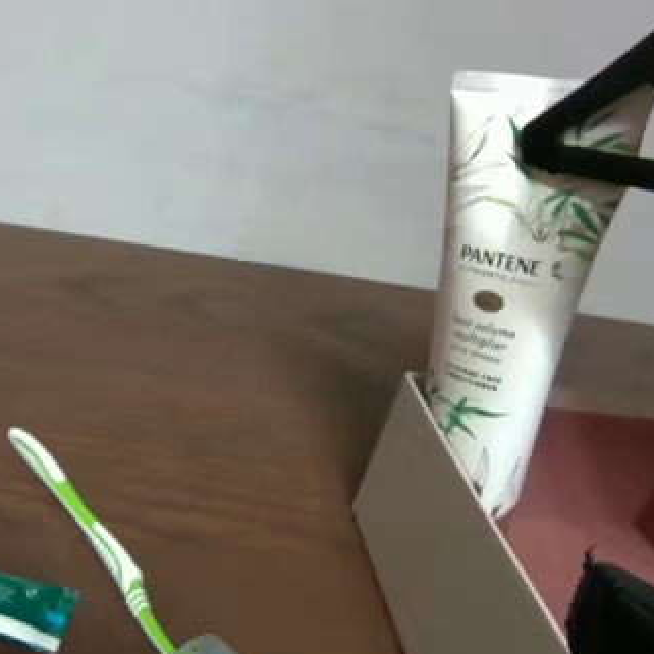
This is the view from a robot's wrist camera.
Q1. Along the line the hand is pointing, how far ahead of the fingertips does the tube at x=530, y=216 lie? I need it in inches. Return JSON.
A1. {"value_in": 7}

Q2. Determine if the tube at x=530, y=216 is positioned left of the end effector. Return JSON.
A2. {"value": false}

